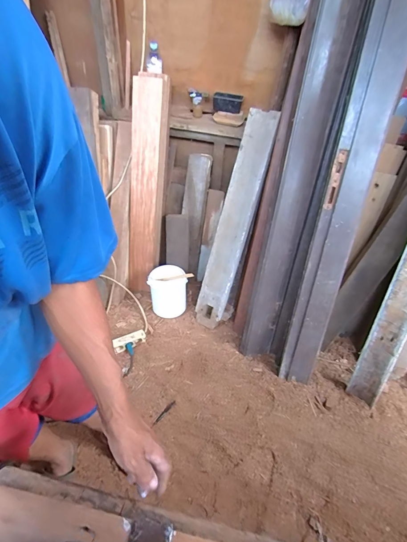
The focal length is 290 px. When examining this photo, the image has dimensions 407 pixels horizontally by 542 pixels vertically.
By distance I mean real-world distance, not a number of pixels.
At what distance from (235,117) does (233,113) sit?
18 mm

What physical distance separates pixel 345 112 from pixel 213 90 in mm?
648

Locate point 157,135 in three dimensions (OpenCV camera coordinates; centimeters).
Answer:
(-19.8, -58.1, 124.7)

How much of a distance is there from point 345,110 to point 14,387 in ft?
3.630

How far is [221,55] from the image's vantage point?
47.29 inches

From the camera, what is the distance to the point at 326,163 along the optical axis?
0.986 meters

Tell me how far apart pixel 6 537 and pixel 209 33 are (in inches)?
61.10

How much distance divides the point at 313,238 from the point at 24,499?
40.92 inches

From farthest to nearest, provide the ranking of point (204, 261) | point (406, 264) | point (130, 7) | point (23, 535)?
1. point (204, 261)
2. point (130, 7)
3. point (406, 264)
4. point (23, 535)

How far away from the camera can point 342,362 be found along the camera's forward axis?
4.527 ft

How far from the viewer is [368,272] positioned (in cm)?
127.3

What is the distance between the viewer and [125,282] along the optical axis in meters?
1.526

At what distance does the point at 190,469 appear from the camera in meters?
1.035

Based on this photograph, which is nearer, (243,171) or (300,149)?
(300,149)

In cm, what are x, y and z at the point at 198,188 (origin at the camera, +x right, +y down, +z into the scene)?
(-2.6, -42.0, 147.7)

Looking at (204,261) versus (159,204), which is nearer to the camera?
(159,204)

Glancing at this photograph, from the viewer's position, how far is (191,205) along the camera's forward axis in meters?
1.532

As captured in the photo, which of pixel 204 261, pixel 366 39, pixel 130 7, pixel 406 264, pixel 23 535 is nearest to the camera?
pixel 23 535

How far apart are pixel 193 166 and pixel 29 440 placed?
4.047 ft

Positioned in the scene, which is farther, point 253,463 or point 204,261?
point 204,261

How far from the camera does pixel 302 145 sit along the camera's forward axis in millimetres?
1047

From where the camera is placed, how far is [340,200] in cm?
98.1

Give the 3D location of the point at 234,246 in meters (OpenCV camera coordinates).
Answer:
(0.144, -0.113, 1.328)
